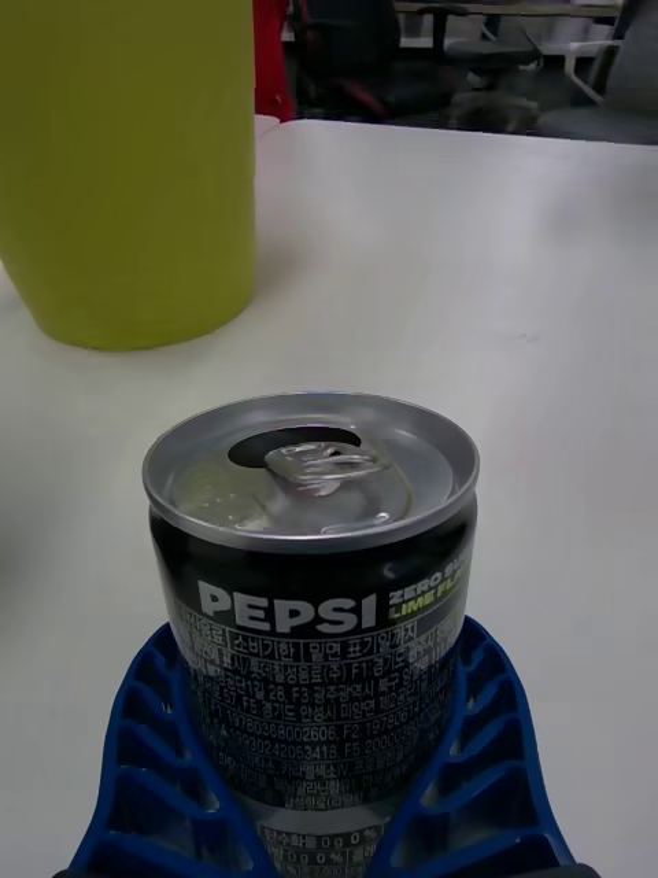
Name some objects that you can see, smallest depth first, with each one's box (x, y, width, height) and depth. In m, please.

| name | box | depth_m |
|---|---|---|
| yellow-green bin | [0, 0, 254, 350] | 0.246 |
| office chair | [292, 0, 162, 122] | 2.239 |
| office chair | [537, 0, 121, 145] | 2.303 |
| office chair | [433, 0, 110, 130] | 2.595 |

